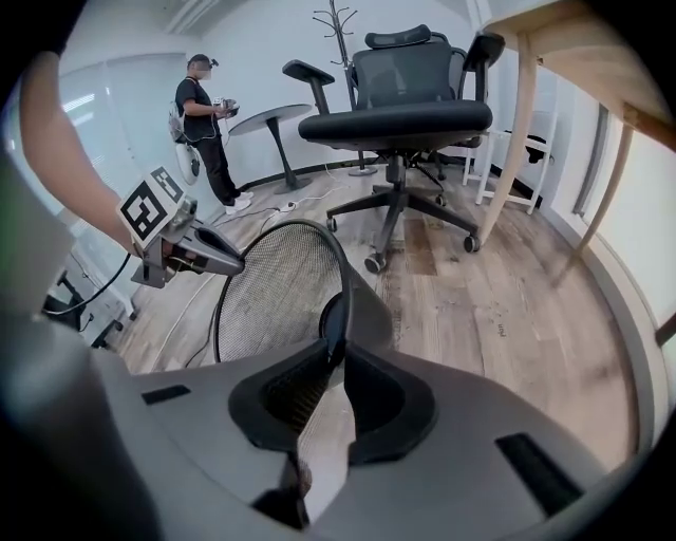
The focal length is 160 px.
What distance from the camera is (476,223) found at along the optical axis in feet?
2.08

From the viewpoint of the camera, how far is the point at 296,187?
1517 mm

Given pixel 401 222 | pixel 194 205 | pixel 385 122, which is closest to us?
pixel 194 205

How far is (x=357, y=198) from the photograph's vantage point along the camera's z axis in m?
1.04

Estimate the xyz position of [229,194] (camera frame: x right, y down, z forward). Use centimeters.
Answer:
(-108.8, -69.1, 133.2)

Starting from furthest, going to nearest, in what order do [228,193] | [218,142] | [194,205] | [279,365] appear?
[228,193]
[218,142]
[194,205]
[279,365]

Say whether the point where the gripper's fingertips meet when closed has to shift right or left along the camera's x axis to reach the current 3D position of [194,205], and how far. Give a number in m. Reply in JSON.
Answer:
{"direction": "left", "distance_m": 0.211}

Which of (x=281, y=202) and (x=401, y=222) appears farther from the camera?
(x=281, y=202)

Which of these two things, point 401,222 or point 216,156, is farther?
point 216,156

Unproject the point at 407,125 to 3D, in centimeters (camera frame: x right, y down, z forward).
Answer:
(14.2, -29.0, 25.4)

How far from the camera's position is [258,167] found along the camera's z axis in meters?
1.96

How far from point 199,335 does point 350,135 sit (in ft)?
2.68

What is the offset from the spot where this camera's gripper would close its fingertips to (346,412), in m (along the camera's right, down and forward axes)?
(0.024, 0.266, 0.163)

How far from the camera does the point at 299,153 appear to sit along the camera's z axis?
69.80 inches

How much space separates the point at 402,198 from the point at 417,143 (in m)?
0.28

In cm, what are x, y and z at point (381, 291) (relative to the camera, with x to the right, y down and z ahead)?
(13.3, 8.3, 48.4)

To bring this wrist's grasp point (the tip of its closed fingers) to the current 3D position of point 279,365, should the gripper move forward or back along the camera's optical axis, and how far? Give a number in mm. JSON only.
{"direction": "back", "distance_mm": 37}

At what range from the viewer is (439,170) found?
1.10 m

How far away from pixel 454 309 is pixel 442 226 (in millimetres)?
437

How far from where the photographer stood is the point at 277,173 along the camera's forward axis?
2015 millimetres

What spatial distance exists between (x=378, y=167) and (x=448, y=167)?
781 millimetres

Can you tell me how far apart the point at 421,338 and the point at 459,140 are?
50.9 centimetres

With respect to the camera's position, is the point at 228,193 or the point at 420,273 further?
the point at 228,193

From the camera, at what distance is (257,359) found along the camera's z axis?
0.231 feet

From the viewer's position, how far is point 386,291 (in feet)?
1.58

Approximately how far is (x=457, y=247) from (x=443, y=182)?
86.0 cm

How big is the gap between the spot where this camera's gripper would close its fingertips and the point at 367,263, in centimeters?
44.5
